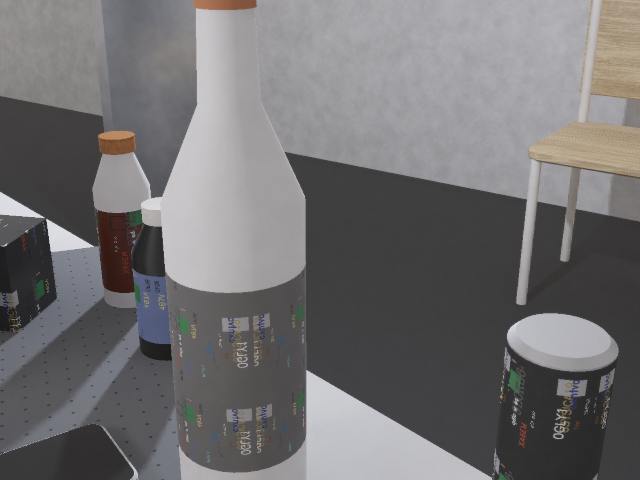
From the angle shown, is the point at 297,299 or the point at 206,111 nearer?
the point at 206,111

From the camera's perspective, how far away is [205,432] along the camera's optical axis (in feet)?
1.424

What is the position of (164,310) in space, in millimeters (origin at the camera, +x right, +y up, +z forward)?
(-119, -54, 611)

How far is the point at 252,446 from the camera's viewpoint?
1.425ft

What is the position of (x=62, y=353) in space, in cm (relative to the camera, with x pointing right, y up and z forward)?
(-20.6, -9.1, 63.7)

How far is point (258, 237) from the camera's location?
1.282ft

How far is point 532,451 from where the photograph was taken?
39.3 cm

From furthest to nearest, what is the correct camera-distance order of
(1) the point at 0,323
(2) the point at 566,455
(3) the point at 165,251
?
1. (1) the point at 0,323
2. (3) the point at 165,251
3. (2) the point at 566,455

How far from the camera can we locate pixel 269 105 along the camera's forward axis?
375.0 centimetres

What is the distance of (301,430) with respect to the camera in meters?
0.458

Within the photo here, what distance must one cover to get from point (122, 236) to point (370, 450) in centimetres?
29.6

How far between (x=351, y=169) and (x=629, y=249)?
1280 mm

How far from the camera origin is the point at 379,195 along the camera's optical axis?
10.489 feet

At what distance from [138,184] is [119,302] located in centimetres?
11.0

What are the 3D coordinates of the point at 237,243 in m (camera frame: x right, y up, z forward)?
(-0.040, -0.002, 0.389)

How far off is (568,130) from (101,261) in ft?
6.208

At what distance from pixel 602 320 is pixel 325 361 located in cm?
80.2

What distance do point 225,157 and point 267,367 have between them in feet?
0.373

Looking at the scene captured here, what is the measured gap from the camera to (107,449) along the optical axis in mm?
510

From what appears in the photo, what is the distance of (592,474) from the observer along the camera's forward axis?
0.400 meters

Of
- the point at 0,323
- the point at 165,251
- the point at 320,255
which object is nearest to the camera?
the point at 165,251

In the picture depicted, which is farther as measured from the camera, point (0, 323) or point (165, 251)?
point (0, 323)

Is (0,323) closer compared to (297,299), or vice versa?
(297,299)
